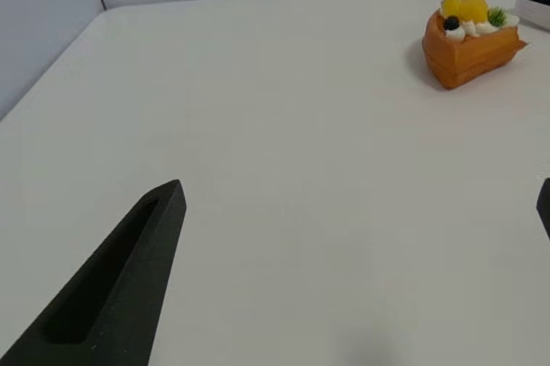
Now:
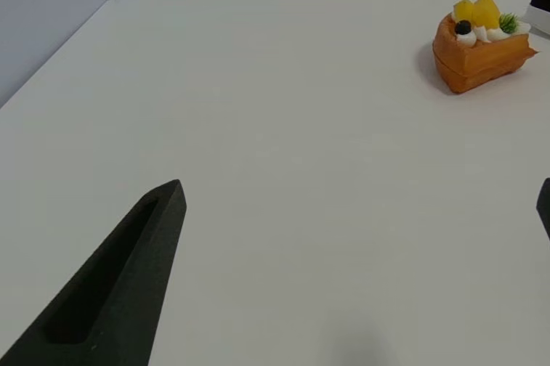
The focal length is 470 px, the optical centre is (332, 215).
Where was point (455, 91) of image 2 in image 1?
[447, 87]
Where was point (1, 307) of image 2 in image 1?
[5, 325]
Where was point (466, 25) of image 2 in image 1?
[454, 20]
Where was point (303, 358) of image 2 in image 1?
[307, 362]
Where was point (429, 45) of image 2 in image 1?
[418, 42]
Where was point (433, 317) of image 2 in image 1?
[435, 315]
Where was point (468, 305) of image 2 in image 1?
[470, 300]
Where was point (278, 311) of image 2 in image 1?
[280, 316]
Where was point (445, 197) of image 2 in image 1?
[442, 193]
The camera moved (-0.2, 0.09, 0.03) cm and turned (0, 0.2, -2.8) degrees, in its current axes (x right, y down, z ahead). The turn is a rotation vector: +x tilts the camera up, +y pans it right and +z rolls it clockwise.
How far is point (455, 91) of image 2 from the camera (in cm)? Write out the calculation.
Same point in image 1: (447, 87)
Lens distortion: small
Without the rotation = (447, 87) rotated by (0, -0.2, 2.8) degrees = (451, 93)
Shift in x = 451 - 455 = -4 px, too small to triangulate
Depth ~ 37.5 cm
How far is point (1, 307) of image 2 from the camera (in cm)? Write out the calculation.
Same point in image 1: (5, 325)
Lens distortion: small
Without the rotation = (5, 325) rotated by (0, -0.2, 2.8) degrees = (-2, 309)
Shift in x = -2 - 1 = -3 px, too small to triangulate
Depth ~ 22.8 cm
